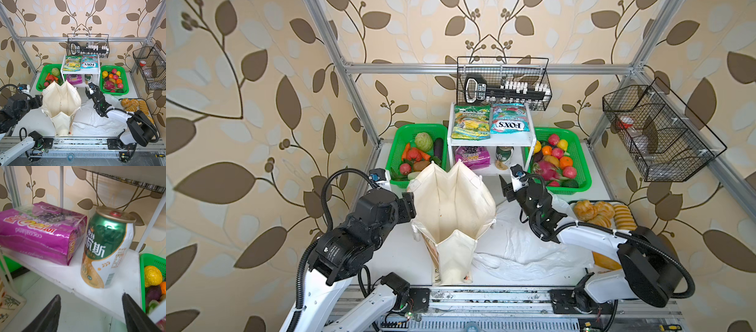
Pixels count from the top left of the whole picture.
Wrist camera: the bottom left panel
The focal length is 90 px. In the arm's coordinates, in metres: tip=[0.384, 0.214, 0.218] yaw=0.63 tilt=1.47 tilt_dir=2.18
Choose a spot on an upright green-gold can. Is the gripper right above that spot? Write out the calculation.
Upright green-gold can: at (106, 246)
Spot straight below the gripper: (83, 321)
Error right in the picture ≈ 0.011 m
Error up in the picture ≈ 0.041 m
Picture right, in the arm's axes = (cos(yaw), sin(yaw)) = (cos(0.63), sin(0.63)) = (0.808, 0.589)
Picture up, in the arm's axes = (-sin(yaw), cos(yaw)) = (-0.589, 0.808)
Move = error right · picture right + error up · picture up = 0.011 · (0.808, 0.589) + 0.041 · (-0.589, 0.808) = (-0.015, 0.040) m
New position = tip + move = (0.384, 0.214) + (-0.015, 0.040) = (0.369, 0.254) m
Length of the move = √((-0.015)² + 0.040²) = 0.043 m
Lined up (within 0.02 m)? 0.043 ≥ 0.02, so no
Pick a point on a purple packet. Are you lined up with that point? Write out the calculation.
Purple packet: at (36, 230)
Spot straight below the gripper: (83, 321)
Error right in the picture ≈ -0.091 m
Error up in the picture ≈ 0.084 m
Picture right, in the arm's axes = (cos(yaw), sin(yaw)) = (cos(0.63), sin(0.63)) = (0.808, 0.589)
Picture up, in the arm's axes = (-sin(yaw), cos(yaw)) = (-0.589, 0.808)
Move = error right · picture right + error up · picture up = -0.091 · (0.808, 0.589) + 0.084 · (-0.589, 0.808) = (-0.123, 0.014) m
New position = tip + move = (0.384, 0.214) + (-0.123, 0.014) = (0.261, 0.228) m
Length of the move = √((-0.123)² + 0.014²) = 0.124 m
Lined up (within 0.02 m)? 0.124 ≥ 0.02, so no
